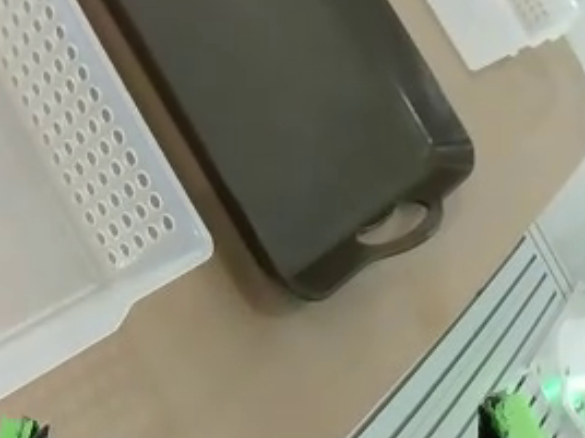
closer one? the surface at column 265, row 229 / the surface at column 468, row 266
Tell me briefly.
The surface at column 265, row 229 is nearer the lens.
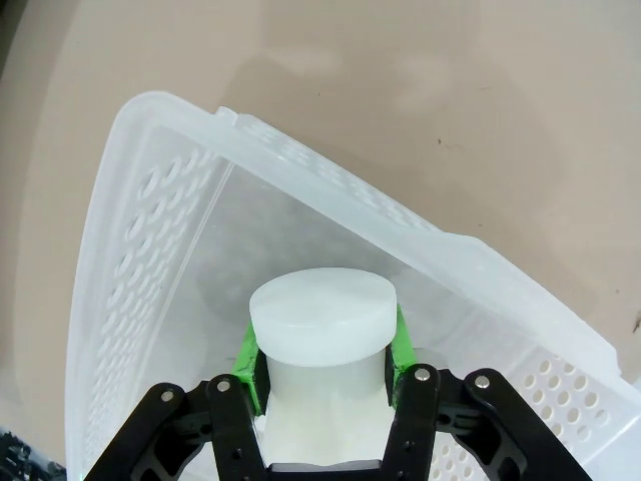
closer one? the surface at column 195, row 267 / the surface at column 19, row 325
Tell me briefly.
The surface at column 195, row 267 is nearer the lens.
